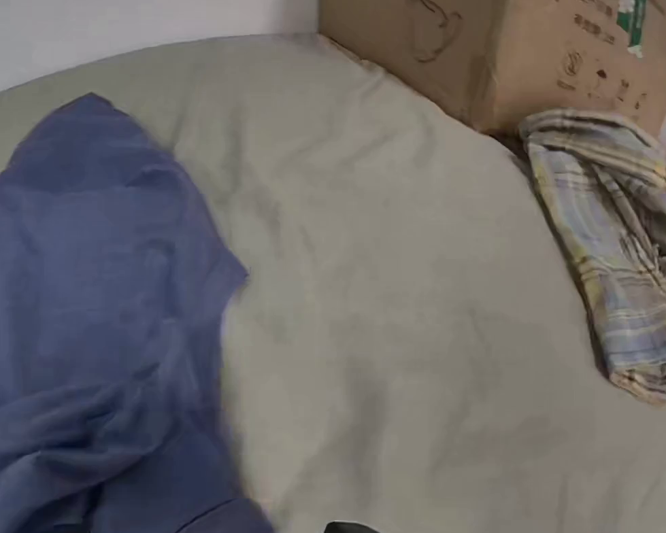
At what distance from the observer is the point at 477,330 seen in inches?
9.61

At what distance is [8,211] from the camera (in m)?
0.262

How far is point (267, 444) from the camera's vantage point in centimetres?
16.5

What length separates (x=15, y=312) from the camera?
193mm

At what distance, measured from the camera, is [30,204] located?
0.271 metres

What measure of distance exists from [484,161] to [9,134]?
2.054 feet

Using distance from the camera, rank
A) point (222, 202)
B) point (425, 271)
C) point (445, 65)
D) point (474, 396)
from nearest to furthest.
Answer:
point (474, 396)
point (425, 271)
point (222, 202)
point (445, 65)

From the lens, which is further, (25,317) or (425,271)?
(425,271)

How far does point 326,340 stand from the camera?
216 mm

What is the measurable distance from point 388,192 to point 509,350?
0.165 m

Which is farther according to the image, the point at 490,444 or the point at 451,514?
the point at 490,444

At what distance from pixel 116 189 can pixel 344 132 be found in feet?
0.795

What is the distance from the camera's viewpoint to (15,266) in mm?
222

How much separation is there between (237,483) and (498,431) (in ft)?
0.473

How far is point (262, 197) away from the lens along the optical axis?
0.308m

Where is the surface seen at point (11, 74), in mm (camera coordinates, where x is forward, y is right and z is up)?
(624, -662, 511)

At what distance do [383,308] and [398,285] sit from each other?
0.083ft

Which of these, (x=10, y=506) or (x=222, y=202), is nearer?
(x=10, y=506)

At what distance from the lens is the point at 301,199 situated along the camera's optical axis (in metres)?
0.313

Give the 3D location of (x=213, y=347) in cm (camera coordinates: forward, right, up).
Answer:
(19.8, -6.3, -4.3)

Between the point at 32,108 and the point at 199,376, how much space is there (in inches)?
24.17

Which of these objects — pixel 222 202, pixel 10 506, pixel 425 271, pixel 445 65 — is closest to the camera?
pixel 10 506

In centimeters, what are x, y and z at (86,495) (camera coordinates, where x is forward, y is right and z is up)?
(13.3, -11.4, -10.8)
